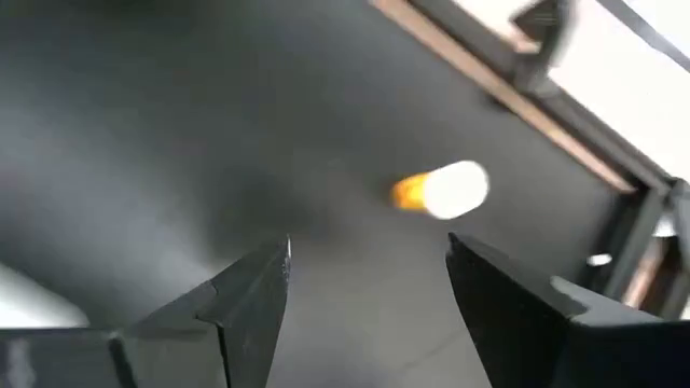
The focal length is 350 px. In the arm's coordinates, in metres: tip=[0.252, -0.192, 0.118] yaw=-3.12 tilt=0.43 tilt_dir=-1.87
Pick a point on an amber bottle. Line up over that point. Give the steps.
Amber bottle: pixel (442, 191)
Going straight down, the gripper lands at: (331, 230)
Gap right in the image ≈ 0.054 m
Gap up in the image ≈ 0.024 m
Image right, in the arm's axes = (cos(yaw), sin(yaw)) = (cos(-3.12), sin(-3.12)) = (-1.000, -0.022)
Image up, in the arm's axes = (-sin(yaw), cos(yaw)) = (0.022, -1.000)
Move = gap right × image right + gap up × image up = 0.054 × (-1.000, -0.022) + 0.024 × (0.022, -1.000) = (-0.053, -0.025) m
Target = tip + move = (0.252, -0.192) + (-0.053, -0.025) = (0.199, -0.217) m
Distance to move = √((-0.053)² + (-0.025)²) = 0.059 m
Already lined up (within 0.02 m)? 0.059 ≥ 0.02, so no
